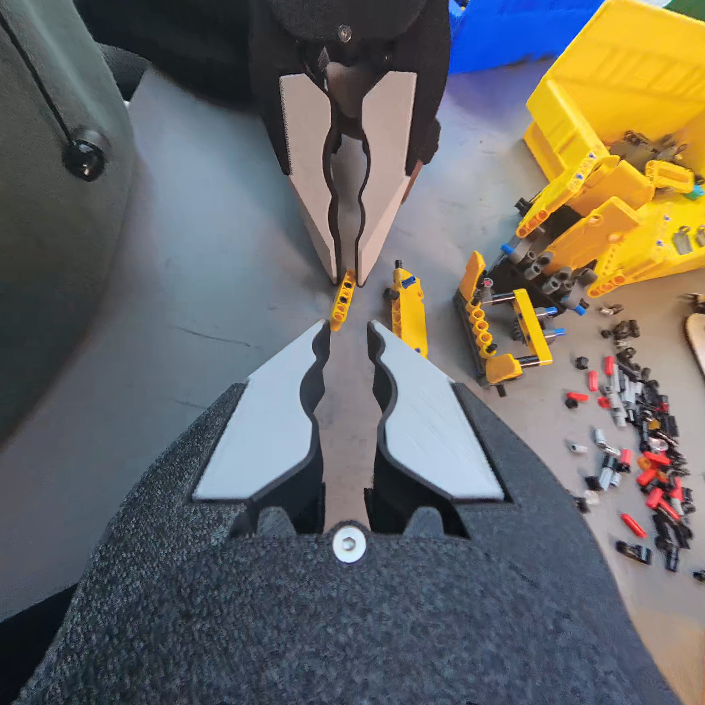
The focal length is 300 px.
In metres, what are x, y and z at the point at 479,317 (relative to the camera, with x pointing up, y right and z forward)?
(0.022, 0.082, 0.191)

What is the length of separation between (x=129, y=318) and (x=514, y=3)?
430 mm

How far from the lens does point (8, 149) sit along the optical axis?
10.7 cm

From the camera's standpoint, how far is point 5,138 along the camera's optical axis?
10.6 centimetres

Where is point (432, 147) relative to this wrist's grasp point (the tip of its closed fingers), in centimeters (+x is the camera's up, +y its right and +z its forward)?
(11.2, 4.9, 2.9)

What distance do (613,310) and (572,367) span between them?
7.9 centimetres

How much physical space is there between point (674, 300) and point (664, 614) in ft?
0.90

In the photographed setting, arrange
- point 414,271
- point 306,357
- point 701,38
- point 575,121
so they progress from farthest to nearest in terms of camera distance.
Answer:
point 701,38 → point 575,121 → point 414,271 → point 306,357

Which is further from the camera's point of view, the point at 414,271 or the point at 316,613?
the point at 414,271

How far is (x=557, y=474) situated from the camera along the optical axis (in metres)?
0.19

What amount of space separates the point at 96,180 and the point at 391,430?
182 mm

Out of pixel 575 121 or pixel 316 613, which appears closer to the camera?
pixel 316 613

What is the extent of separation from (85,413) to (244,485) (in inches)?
4.78

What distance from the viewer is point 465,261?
0.768 feet

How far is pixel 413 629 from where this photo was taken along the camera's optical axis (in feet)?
0.14

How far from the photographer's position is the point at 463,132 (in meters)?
0.29

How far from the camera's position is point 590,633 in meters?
0.04

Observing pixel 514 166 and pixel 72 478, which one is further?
pixel 514 166

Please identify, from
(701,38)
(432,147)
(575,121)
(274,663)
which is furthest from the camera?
(701,38)

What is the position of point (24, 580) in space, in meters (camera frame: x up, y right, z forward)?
(-0.087, -0.125, 0.113)

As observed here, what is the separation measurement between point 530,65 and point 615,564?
546 millimetres

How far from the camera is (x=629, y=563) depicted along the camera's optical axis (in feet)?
0.60

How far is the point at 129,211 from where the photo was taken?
17.3cm

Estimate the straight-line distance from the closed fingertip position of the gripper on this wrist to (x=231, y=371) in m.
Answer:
0.07

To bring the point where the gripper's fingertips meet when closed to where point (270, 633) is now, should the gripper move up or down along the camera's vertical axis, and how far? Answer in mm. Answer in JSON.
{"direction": "down", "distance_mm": 54}

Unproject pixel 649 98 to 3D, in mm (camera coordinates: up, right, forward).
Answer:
(280, 329, 327)

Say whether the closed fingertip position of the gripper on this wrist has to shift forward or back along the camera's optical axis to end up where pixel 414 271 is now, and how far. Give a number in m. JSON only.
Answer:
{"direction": "forward", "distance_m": 0.064}
